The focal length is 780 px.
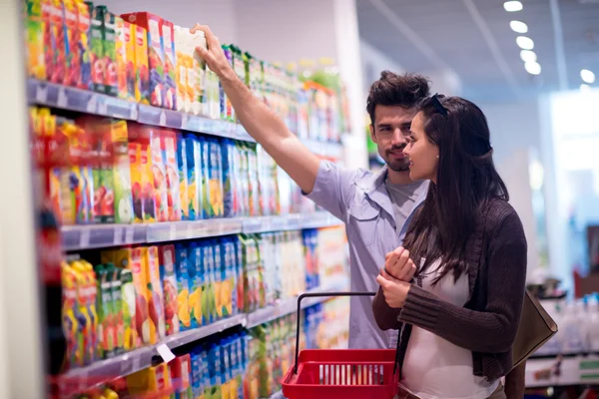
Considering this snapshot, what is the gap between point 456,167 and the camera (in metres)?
2.34

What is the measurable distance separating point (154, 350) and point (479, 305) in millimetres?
1089

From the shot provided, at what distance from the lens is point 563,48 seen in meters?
10.2

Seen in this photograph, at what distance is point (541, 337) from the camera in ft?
8.39

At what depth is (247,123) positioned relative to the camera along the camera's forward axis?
3129 millimetres

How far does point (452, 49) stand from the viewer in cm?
1046

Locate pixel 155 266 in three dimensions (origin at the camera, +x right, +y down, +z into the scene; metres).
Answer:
(-0.50, 0.24, 2.71)

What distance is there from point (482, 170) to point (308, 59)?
3.23 meters

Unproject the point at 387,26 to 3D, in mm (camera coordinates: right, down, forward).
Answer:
(997, -1954, 8758)

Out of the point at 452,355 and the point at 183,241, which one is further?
the point at 183,241

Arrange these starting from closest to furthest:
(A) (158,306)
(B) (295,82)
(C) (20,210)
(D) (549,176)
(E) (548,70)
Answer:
(C) (20,210), (A) (158,306), (B) (295,82), (E) (548,70), (D) (549,176)

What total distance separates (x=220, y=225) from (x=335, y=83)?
6.90ft

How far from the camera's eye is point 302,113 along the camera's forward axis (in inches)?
165

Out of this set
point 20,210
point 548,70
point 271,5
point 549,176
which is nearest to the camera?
point 20,210

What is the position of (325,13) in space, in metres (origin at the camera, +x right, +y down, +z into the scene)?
(0.18, -1.29, 5.38)

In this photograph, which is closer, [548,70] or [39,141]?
[39,141]

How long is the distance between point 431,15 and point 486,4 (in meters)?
0.78

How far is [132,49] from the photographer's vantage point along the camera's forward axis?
259cm

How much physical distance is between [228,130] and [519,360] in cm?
149

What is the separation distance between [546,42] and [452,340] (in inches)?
324

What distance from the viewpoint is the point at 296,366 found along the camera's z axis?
2.45m

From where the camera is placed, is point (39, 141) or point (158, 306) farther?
point (158, 306)

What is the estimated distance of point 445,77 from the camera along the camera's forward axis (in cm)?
1241
